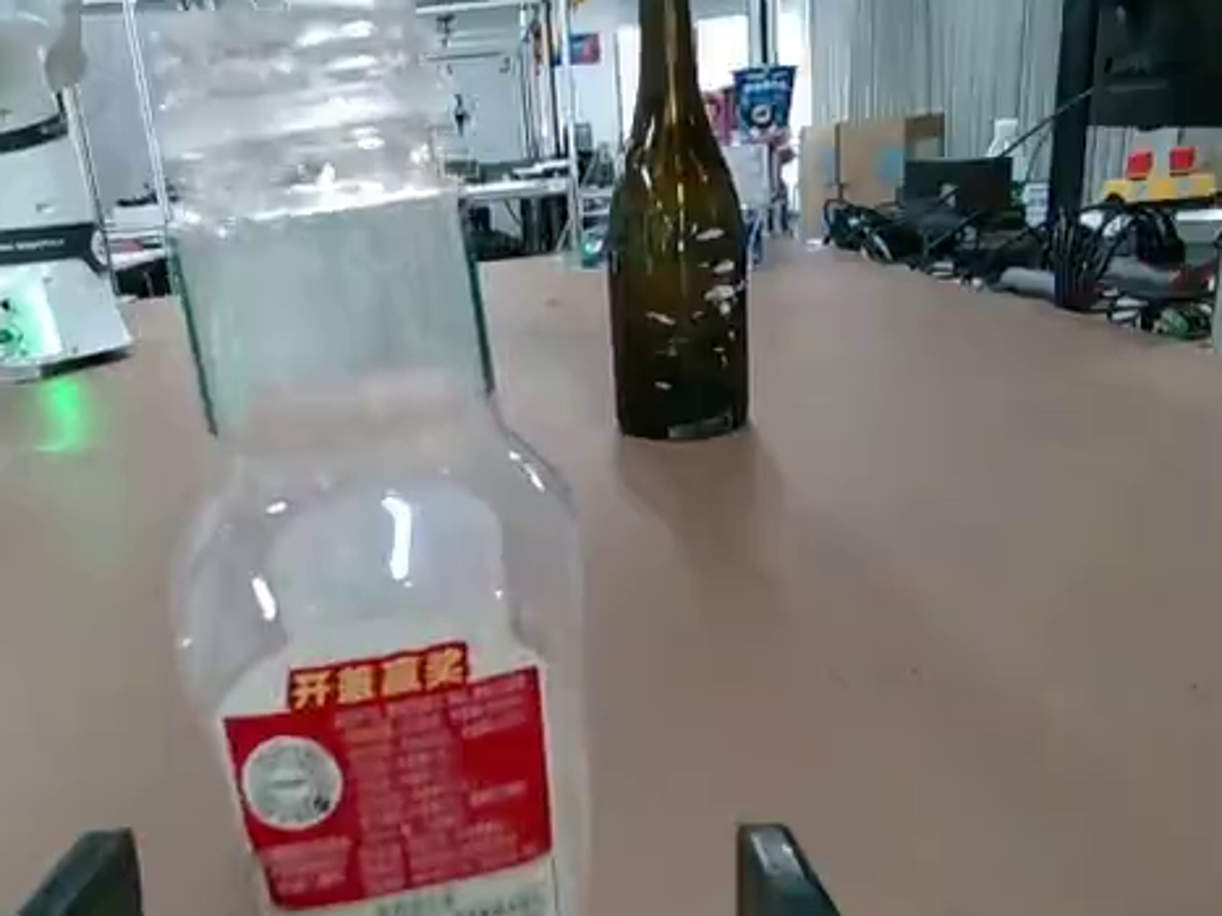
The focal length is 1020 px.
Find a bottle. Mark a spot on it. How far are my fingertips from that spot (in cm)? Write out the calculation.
Where the fingertips would meet: pixel (447, 830), depth ≈ 15.6 cm
Bottle: pixel (676, 221), depth ≈ 59.1 cm
Ahead = object depth − fingertip depth = 59.1 − 15.6 = 43.5 cm
Right of the fingertips ≈ 11.0 cm
Down from the fingertips ≈ -20.3 cm
Straight-line distance = √(ahead² + right² + down²) = √(43.5² + 11.0² + (-20.3)²) = 49.2 cm
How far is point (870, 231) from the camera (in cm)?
141.3
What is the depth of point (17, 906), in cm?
26.8
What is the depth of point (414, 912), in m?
0.136
